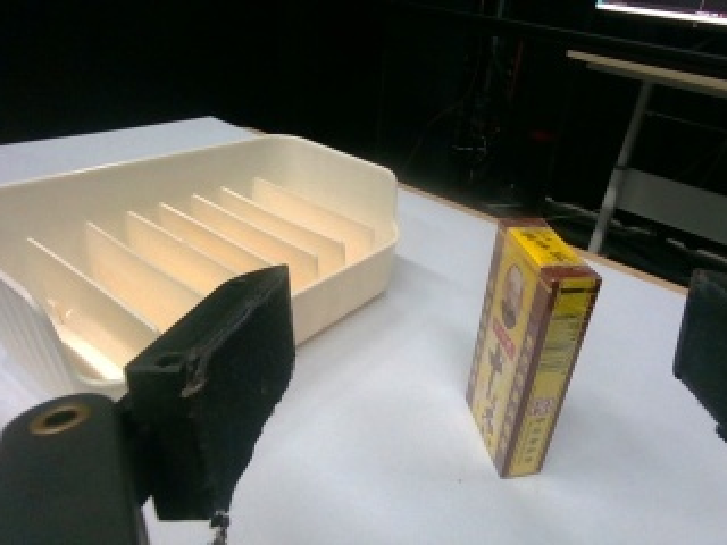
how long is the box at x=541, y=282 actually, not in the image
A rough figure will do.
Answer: About 5in.
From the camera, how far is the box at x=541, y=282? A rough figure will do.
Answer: About 8in.
